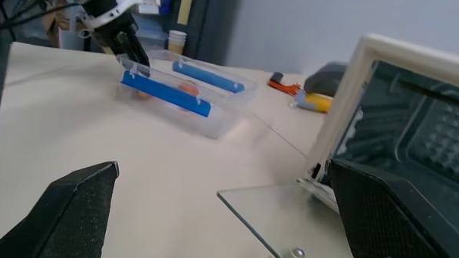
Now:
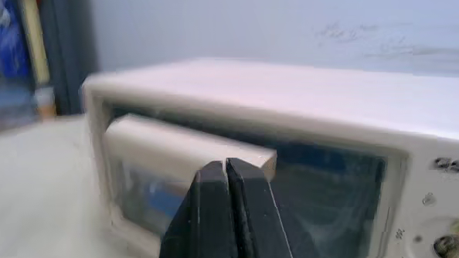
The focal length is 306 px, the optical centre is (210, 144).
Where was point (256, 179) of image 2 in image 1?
on the gripper
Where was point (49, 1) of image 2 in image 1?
out of view
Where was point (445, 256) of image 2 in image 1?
out of view
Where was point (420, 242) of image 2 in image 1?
out of view
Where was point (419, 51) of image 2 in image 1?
out of view
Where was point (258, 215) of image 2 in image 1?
on the gripper
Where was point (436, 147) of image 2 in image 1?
out of view
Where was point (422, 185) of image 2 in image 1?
out of view
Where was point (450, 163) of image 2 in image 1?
out of view
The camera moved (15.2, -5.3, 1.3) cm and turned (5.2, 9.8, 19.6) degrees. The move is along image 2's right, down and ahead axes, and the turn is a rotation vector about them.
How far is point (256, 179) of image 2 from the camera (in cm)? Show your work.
Match in image 1: it moves with the camera, so can't triangulate
Estimated depth ≈ 7.8 cm
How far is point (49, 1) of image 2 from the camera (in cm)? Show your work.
Match in image 1: out of view, so can't triangulate
Estimated depth ≈ 92.7 cm
